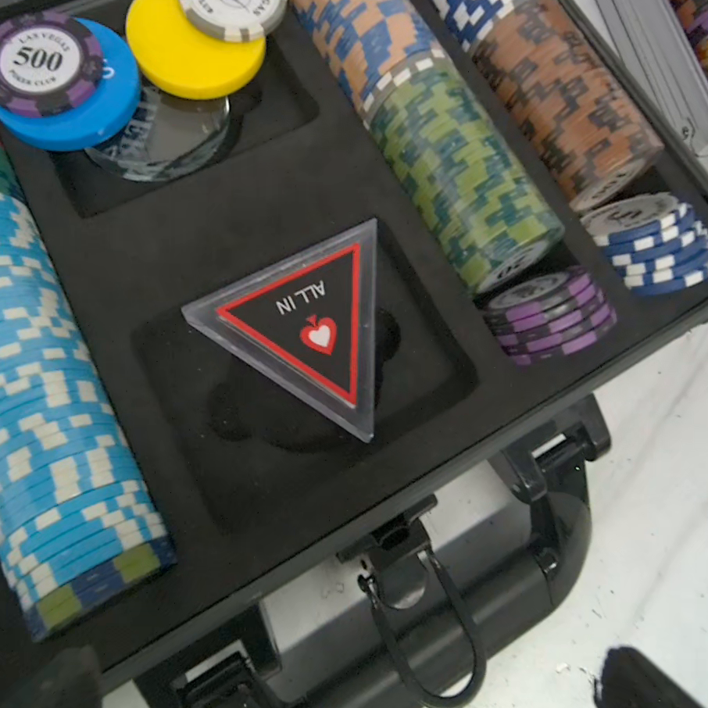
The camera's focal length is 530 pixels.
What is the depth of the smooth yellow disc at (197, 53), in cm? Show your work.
Real size ≈ 4.9 cm
Opposite edges: (131, 3), (241, 87)
Apparent size = √((241 - 131)² + (87 - 3)²) = 138 px
Distance = focal length · real size / apparent size = 530 · 4.9 / 138 = 18.8 cm
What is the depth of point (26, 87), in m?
0.172
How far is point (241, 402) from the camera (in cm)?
16.4
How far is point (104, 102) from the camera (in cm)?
17.7
